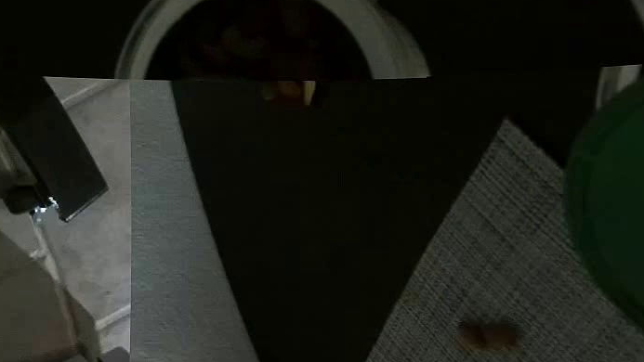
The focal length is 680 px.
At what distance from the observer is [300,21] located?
191 mm

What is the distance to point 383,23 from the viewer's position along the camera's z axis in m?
0.176

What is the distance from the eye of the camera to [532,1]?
0.223 metres

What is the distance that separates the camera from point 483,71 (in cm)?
22.9

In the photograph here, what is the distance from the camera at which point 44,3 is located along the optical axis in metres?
0.272

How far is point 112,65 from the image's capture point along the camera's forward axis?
26.6 centimetres

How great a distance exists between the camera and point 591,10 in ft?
0.716

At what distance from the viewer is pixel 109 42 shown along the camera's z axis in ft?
0.870

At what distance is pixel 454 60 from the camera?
23.1 centimetres
